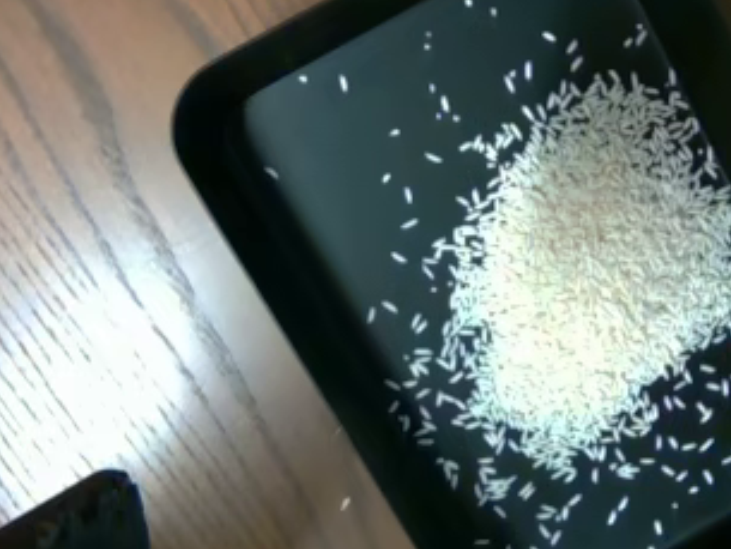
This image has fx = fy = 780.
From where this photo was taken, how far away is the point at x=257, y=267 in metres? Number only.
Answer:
0.299
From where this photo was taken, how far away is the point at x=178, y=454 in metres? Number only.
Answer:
0.323
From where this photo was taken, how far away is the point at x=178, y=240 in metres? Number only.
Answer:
0.309
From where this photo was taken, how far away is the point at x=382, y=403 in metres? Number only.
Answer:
0.314
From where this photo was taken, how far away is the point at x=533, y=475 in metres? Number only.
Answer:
0.318
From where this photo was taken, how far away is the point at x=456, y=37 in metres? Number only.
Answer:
0.290
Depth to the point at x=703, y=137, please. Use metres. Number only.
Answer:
0.293
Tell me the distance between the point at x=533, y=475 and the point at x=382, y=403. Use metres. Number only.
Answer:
0.069
